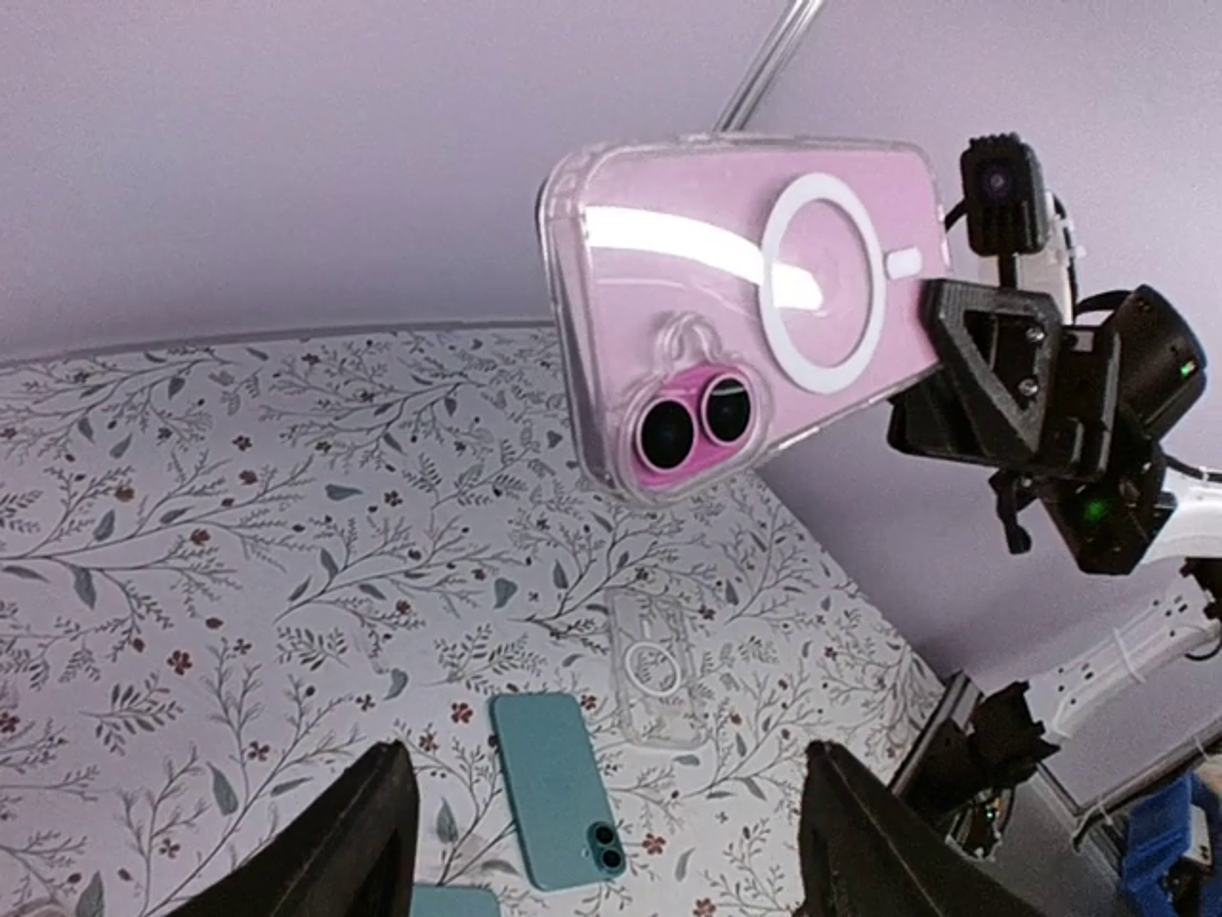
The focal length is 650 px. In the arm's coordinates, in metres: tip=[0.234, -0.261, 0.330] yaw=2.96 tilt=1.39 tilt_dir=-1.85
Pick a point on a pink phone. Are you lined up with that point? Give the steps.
Pink phone: pixel (736, 277)
Spot straight below the gripper: below the image
Offset right in the image ~ 0.004 m
Offset up in the image ~ 0.088 m
Image right, in the arm's axes = (cos(yaw), sin(yaw)) = (cos(2.96), sin(2.96)) = (-0.984, 0.181)
Image up, in the arm's axes = (-sin(yaw), cos(yaw)) = (-0.181, -0.984)
Move = offset right * image right + offset up * image up = 0.004 * (-0.984, 0.181) + 0.088 * (-0.181, -0.984) = (-0.020, -0.086) m
Target = tip + move = (0.234, -0.261) + (-0.020, -0.086) = (0.214, -0.347) m
Distance to move = sqrt((-0.020)**2 + (-0.086)**2) = 0.088 m
Lined up (within 0.02 m)? 0.088 >= 0.02, so no
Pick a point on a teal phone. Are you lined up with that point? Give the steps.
Teal phone: pixel (554, 782)
Spot straight below the gripper: below the image
Offset right in the image ~ 0.123 m
Offset up in the image ~ 0.146 m
Image right, in the arm's axes = (cos(yaw), sin(yaw)) = (cos(2.96), sin(2.96)) = (-0.984, 0.181)
Image up, in the arm's axes = (-sin(yaw), cos(yaw)) = (-0.181, -0.984)
Move = offset right * image right + offset up * image up = 0.123 * (-0.984, 0.181) + 0.146 * (-0.181, -0.984) = (-0.147, -0.121) m
Target = tip + move = (0.234, -0.261) + (-0.147, -0.121) = (0.087, -0.382) m
Distance to move = sqrt((-0.147)**2 + (-0.121)**2) = 0.190 m
Lined up (within 0.02 m)? 0.190 >= 0.02, so no
